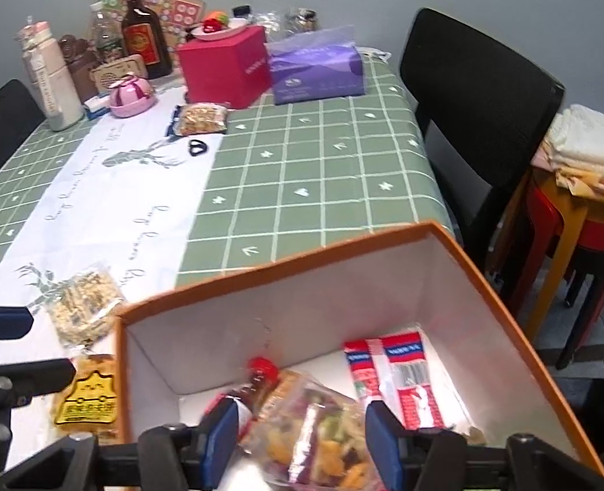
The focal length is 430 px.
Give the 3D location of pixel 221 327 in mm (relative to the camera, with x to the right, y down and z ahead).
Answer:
(-54, 54, 279)

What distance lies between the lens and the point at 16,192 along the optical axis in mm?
636

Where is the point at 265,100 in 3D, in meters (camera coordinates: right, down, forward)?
(-0.063, -0.251, 0.713)

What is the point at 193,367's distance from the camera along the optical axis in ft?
0.98

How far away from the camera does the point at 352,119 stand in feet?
2.06

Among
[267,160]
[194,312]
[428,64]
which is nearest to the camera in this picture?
[194,312]

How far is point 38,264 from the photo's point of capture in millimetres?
477

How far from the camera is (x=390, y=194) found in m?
0.48

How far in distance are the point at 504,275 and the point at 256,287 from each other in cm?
95.7

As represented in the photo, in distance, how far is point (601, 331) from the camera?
1115 mm

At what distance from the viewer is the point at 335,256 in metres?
0.27

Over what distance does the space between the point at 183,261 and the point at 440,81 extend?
0.51 meters

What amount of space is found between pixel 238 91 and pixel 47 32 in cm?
44.2

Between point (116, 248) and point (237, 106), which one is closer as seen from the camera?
point (116, 248)

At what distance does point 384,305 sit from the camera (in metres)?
0.32

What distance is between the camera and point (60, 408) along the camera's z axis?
289 mm

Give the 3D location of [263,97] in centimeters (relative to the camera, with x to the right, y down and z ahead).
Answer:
(-6.7, -26.3, 72.8)

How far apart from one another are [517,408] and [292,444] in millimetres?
133

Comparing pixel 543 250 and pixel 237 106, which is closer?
pixel 237 106

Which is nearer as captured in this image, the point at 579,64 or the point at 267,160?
the point at 267,160

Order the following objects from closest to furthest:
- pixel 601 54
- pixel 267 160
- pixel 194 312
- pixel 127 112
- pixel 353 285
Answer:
1. pixel 194 312
2. pixel 353 285
3. pixel 267 160
4. pixel 127 112
5. pixel 601 54

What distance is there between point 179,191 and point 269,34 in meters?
0.42

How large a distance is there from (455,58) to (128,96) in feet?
1.90
